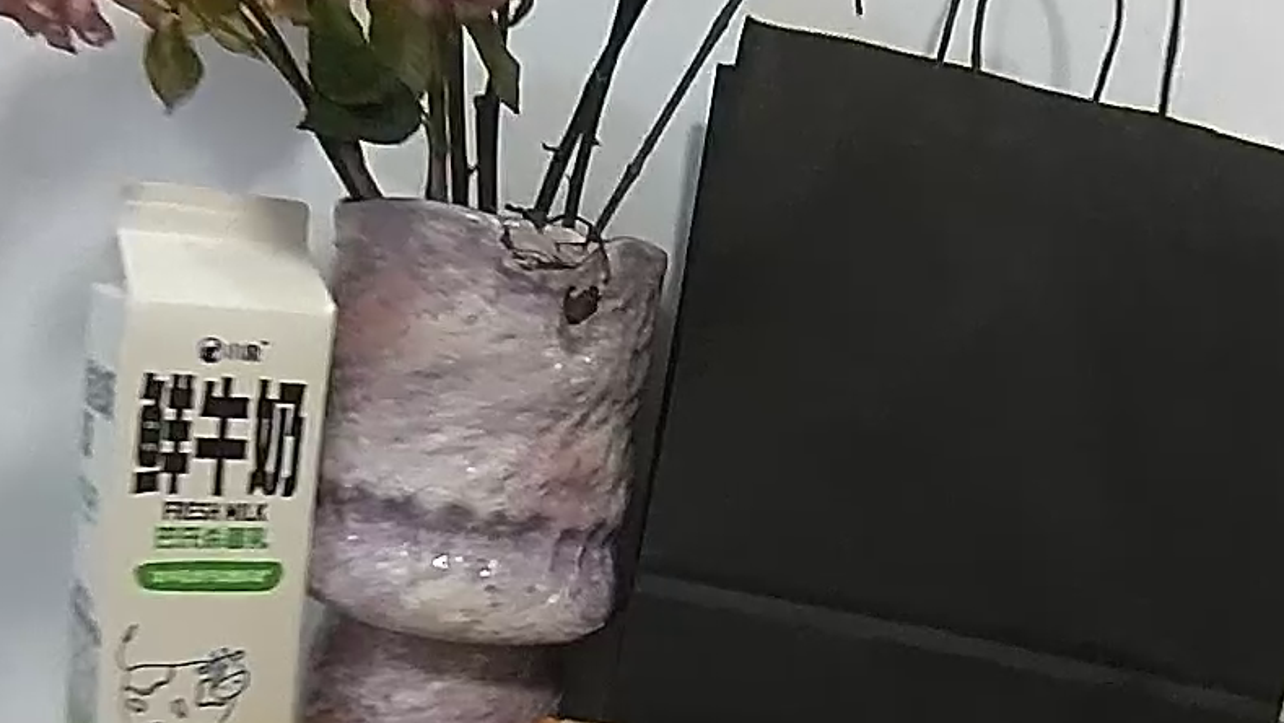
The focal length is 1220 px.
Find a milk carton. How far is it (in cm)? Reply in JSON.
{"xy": [192, 528], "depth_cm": 39.3}
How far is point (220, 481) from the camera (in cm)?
39.5
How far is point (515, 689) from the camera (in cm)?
44.8
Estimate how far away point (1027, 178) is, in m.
0.386
